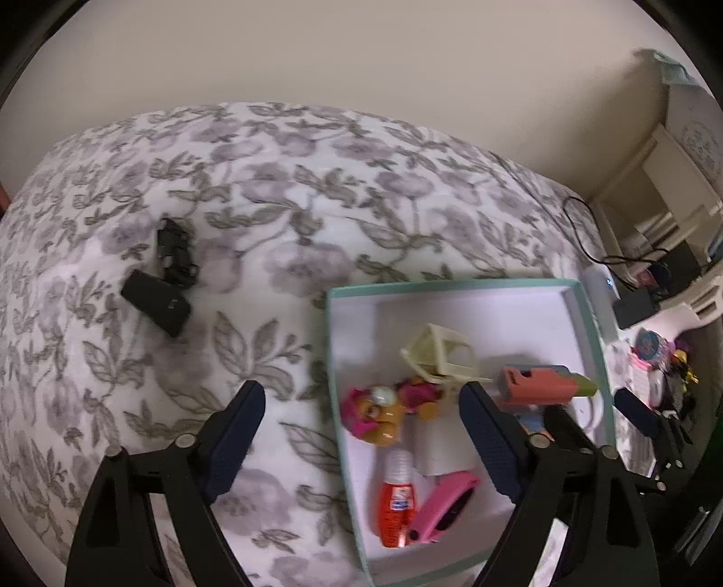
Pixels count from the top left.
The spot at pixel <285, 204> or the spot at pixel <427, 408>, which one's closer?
the spot at pixel <427, 408>
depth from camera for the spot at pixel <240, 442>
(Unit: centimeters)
8.1 cm
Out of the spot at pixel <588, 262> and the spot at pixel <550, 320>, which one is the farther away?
the spot at pixel <588, 262>
